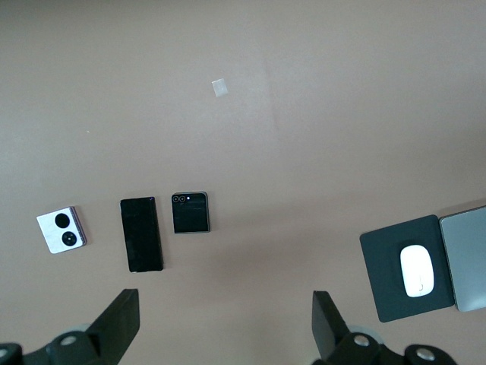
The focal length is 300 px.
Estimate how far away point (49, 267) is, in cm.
63.8
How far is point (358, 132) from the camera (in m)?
0.575
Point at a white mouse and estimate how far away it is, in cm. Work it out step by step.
Position in the image: (418, 270)
Opposite edges: (403, 273), (432, 268)
Apparent size = √((432 − 403)² + (273 − 268)²) = 29 px
True size ≈ 5.8 cm
Distance = focal length × true size ÷ apparent size = 300 × 5.8 ÷ 29 = 60.0 cm
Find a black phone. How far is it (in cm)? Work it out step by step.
Position in the image: (139, 213)
Opposite edges: (136, 198), (146, 270)
Apparent size = √((146 − 136)² + (270 − 198)²) = 73 px
True size ≈ 15.6 cm
Distance = focal length × true size ÷ apparent size = 300 × 15.6 ÷ 73 = 64.1 cm
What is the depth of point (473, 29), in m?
0.541
